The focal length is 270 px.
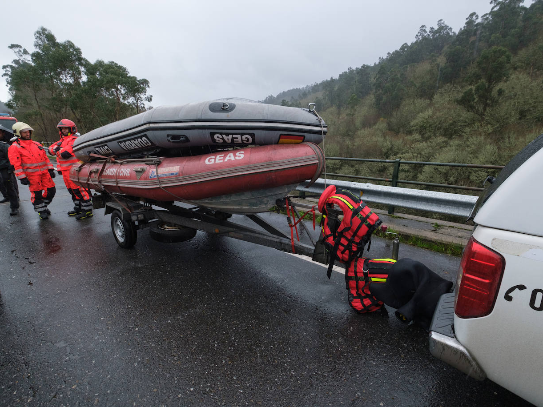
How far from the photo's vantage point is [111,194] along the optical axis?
3.72 meters

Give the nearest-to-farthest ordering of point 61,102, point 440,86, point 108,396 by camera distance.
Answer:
point 108,396 → point 61,102 → point 440,86

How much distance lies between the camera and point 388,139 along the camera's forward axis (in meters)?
24.9

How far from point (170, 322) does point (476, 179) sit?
1589 cm

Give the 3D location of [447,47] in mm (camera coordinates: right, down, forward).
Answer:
(24325, -21550, 37288)

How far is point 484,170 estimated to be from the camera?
14.7 meters

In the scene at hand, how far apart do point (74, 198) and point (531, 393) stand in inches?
256

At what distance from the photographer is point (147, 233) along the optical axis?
440cm

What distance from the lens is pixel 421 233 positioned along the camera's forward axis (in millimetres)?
3845

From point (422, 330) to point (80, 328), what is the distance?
9.02 ft

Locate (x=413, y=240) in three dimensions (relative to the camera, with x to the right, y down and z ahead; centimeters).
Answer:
(199, 51, 377)

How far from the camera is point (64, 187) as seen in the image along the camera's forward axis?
28.0 ft

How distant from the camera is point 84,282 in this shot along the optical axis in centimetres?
289

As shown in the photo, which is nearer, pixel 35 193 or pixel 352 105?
pixel 35 193

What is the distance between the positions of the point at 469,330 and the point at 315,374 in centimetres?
97

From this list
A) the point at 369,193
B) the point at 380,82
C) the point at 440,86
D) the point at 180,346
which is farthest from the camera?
the point at 380,82

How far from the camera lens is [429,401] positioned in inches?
60.9

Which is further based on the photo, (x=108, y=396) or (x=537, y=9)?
(x=537, y=9)

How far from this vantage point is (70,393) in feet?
5.34

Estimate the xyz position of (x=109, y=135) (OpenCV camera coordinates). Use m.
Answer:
(-2.13, -0.90, 3.50)

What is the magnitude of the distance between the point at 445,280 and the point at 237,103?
2421 millimetres

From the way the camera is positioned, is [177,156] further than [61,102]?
No

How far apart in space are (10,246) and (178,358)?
385 centimetres
